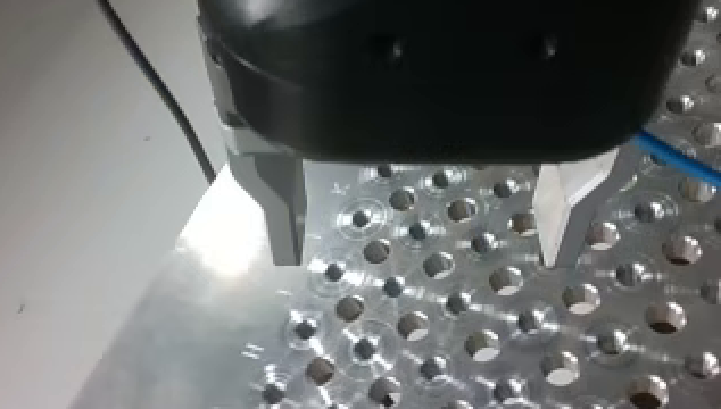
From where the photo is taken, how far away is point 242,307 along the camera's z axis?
210mm

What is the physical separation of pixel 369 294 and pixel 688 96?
11.1cm

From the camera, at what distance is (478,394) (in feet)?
0.570

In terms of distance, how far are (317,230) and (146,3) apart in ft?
5.300

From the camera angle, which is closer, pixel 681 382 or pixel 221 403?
pixel 681 382

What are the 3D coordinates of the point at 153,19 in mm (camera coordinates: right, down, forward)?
(-480, -430, 1626)

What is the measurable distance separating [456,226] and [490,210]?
11mm

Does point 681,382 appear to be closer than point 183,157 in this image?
Yes

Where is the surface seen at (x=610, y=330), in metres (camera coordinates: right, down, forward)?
(0.063, 0.032, 0.172)

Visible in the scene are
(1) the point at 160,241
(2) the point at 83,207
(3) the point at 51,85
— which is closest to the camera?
(1) the point at 160,241

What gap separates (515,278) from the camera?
18.9cm

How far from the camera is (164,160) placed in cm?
131.3

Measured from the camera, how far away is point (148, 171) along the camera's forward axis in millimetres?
1307

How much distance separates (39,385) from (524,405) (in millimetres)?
1080

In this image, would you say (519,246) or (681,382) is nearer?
(681,382)

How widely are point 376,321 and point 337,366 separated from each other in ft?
0.054

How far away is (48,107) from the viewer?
1.521 meters

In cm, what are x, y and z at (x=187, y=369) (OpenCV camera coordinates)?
(-5.1, 4.8, 20.4)

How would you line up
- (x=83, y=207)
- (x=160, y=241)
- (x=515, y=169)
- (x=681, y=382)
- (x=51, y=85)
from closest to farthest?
(x=681, y=382) → (x=515, y=169) → (x=160, y=241) → (x=83, y=207) → (x=51, y=85)

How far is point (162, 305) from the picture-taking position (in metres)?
0.220

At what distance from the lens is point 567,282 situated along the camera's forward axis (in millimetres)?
182

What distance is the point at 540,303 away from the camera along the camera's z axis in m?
0.182
